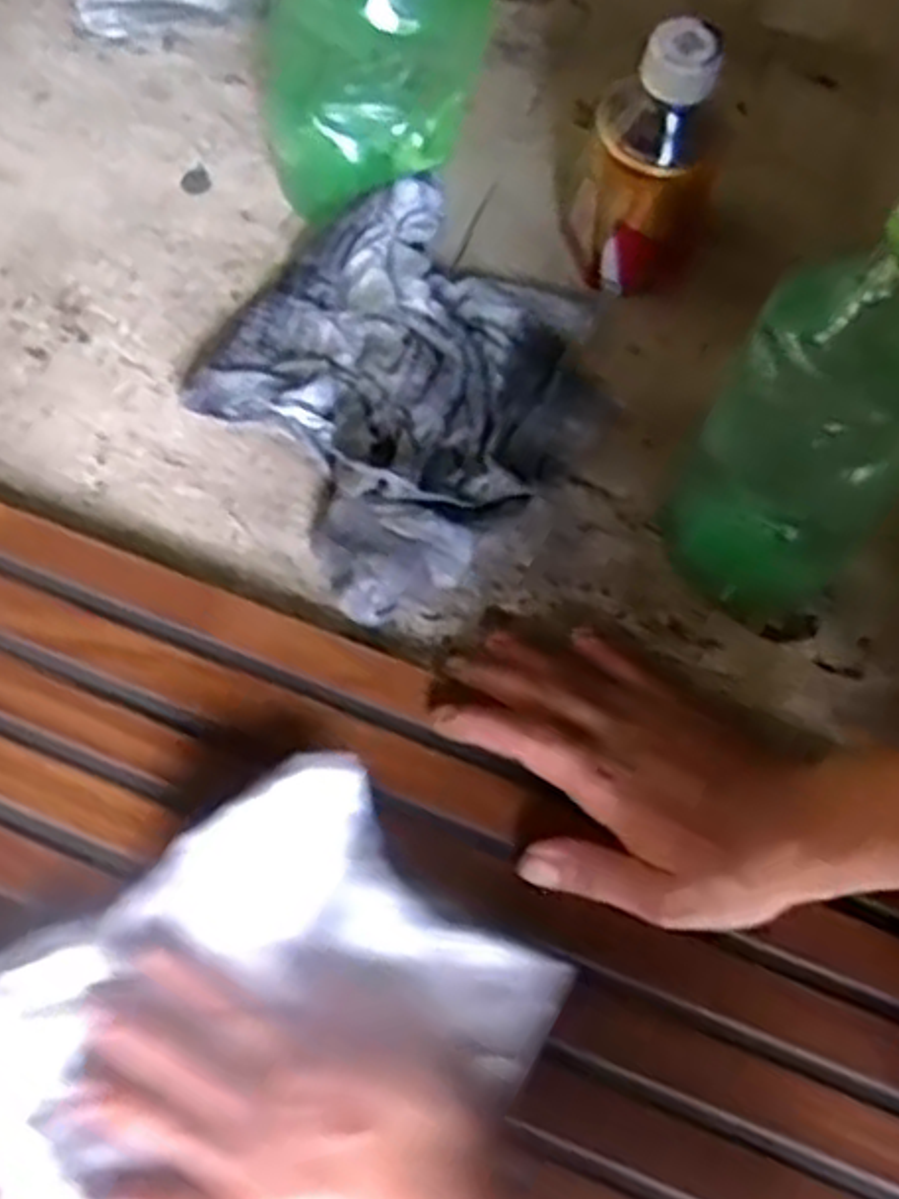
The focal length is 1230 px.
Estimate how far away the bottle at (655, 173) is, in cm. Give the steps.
Opposite edges: (686, 14), (612, 295)
Real span ~ 12.9 cm
Span in the image = sqrt((686 - 612)**2 + (295 - 14)**2) = 291 px
Depth = focal length * real span / span in the image = 1230 * 12.9 / 291 = 54.5 cm
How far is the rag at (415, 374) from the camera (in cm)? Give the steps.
Opposite edges: (584, 300), (325, 584)
Real span ~ 17.7 cm
Span in the image = sqrt((584 - 325)**2 + (584 - 300)**2) = 384 px
Depth = focal length * real span / span in the image = 1230 * 17.7 / 384 = 56.7 cm
